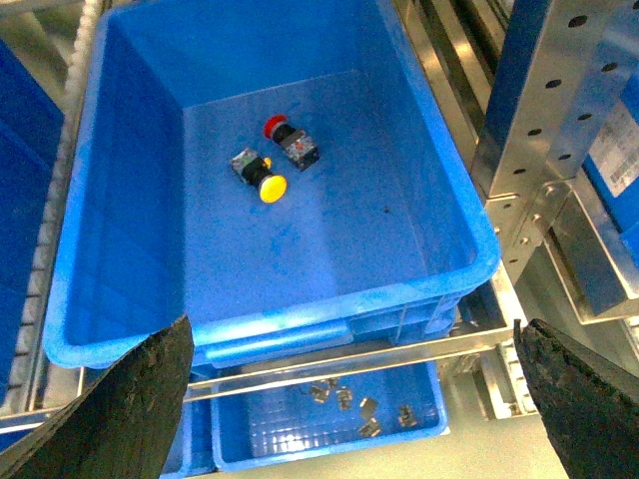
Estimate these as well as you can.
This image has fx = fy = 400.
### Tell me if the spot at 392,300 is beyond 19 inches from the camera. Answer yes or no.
no

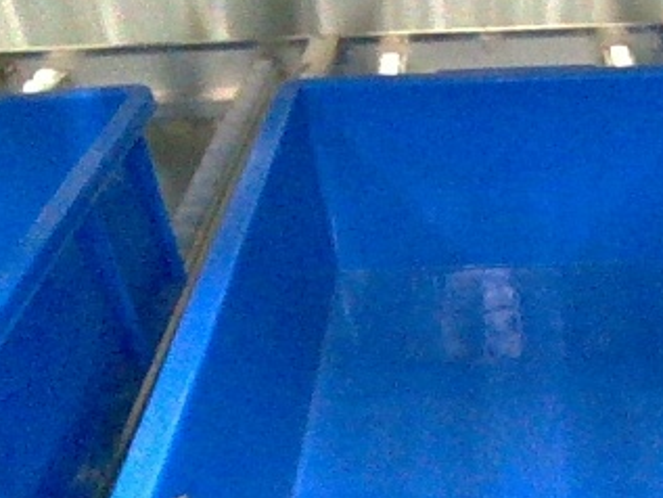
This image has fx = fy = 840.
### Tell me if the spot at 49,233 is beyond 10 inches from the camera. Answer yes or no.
yes

